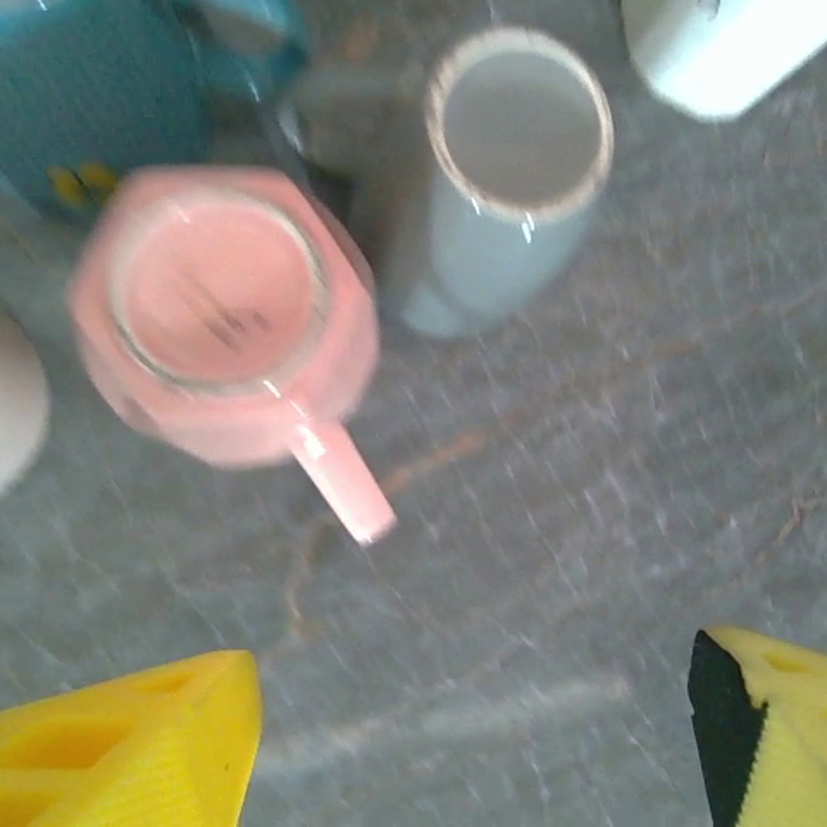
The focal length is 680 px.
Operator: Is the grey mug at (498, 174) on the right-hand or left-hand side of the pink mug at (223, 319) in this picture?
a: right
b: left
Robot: a
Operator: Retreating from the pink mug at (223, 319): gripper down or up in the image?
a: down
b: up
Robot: a
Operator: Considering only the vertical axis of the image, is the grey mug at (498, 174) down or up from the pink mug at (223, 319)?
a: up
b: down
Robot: a
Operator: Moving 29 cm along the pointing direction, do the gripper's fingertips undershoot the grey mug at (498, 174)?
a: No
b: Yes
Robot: a
